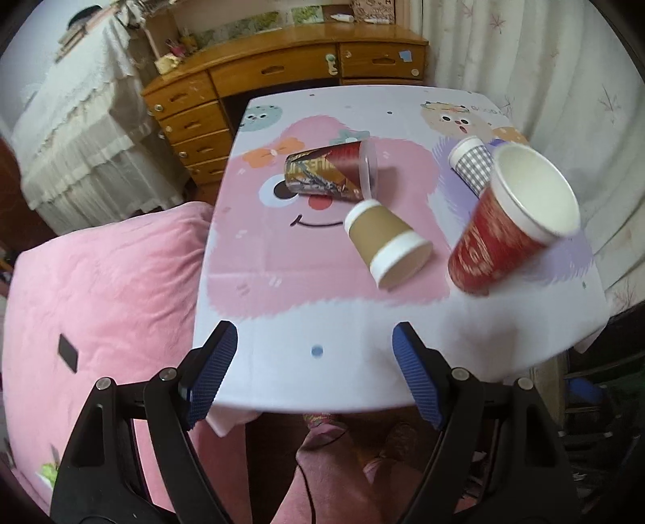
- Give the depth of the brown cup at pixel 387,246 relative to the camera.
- 26.7 centimetres
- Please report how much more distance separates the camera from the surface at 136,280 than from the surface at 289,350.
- 23.2 centimetres
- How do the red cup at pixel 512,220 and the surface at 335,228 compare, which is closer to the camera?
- the red cup at pixel 512,220
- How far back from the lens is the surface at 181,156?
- 123.4 centimetres
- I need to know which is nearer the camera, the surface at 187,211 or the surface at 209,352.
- the surface at 209,352
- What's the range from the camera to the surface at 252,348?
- 31.7 centimetres
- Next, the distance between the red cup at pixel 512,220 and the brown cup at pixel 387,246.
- 14.2 centimetres
